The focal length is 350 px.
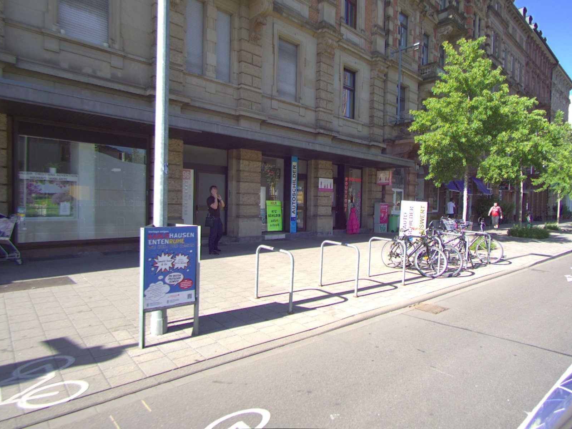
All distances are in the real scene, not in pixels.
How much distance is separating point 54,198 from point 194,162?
406 centimetres

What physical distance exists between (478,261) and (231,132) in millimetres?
7714

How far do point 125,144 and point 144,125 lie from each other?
102 centimetres

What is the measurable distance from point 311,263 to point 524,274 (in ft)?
16.9

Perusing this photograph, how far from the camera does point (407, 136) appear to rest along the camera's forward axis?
703 inches

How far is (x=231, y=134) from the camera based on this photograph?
9.81m

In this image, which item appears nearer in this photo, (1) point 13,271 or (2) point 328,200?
(1) point 13,271

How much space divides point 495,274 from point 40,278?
955cm

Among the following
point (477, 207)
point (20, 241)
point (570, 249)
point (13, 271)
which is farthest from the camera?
point (477, 207)

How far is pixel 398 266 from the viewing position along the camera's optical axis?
8.67 metres

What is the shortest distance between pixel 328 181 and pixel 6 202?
1082cm

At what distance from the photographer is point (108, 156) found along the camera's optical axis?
1455 centimetres

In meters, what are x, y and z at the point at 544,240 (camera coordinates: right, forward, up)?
(11.74, 16.17, -1.13)

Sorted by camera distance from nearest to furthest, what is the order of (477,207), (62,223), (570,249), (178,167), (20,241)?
(20,241)
(62,223)
(178,167)
(570,249)
(477,207)

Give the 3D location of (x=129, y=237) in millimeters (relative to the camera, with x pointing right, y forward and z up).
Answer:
(-4174, 9461, -598)

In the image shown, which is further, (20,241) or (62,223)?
(62,223)

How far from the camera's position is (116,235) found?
9293 mm

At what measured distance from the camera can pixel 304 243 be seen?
11.9 metres

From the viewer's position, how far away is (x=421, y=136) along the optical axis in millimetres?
13186

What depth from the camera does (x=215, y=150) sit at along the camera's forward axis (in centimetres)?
1197

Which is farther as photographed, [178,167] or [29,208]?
[178,167]

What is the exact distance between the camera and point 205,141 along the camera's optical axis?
36.2ft

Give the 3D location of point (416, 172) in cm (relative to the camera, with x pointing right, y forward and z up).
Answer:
(743, 2018, 231)
